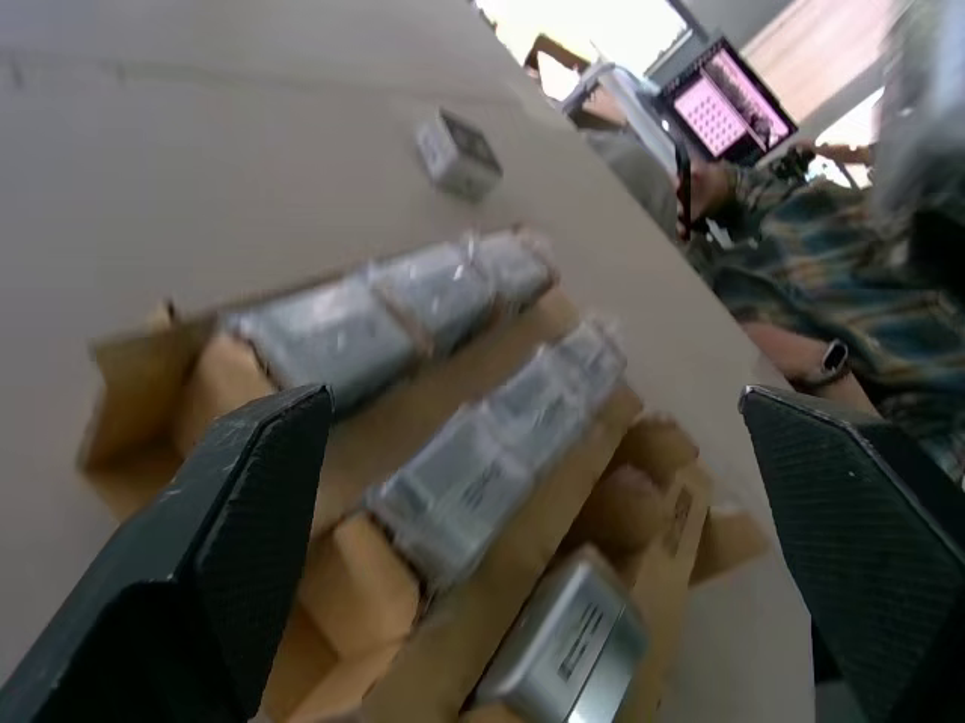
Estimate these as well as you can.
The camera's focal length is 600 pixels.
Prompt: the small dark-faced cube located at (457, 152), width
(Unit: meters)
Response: 0.057 meters

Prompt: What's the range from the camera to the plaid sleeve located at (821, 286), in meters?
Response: 0.892 meters

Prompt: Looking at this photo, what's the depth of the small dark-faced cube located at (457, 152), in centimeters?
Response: 33.6 centimeters

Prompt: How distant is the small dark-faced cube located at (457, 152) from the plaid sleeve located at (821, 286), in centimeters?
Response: 76.4 centimeters

